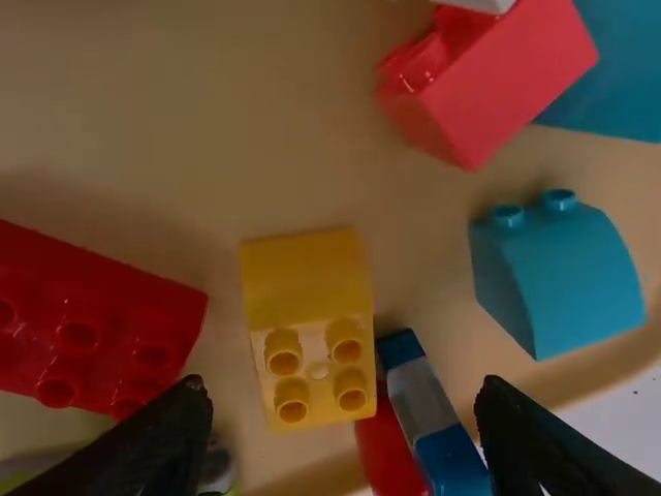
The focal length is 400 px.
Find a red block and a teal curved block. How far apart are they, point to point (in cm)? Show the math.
Red block: pixel (93, 320), depth ≈ 9.2 cm
Teal curved block: pixel (558, 274), depth ≈ 10.4 cm
Offset across the image ≈ 11.4 cm
Depth offset = 10.4 - 9.2 = 1.2 cm
Straight-line distance = √(offset across the image² + depth offset²) = √(11.4² + 1.2²) = 11.5 cm
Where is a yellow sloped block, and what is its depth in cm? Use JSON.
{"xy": [309, 324], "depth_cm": 9.9}
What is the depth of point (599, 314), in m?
0.105
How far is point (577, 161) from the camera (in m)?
0.120
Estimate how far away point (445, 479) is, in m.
0.090
